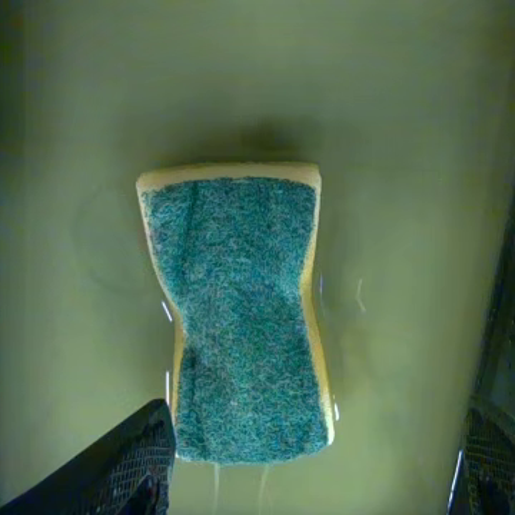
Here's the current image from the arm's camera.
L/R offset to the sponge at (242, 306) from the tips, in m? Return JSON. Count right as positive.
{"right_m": -0.023}

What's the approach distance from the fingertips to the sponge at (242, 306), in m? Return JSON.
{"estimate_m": 0.047}

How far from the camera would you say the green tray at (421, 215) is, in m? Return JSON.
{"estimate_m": 0.162}

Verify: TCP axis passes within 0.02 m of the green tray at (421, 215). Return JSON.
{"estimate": false}

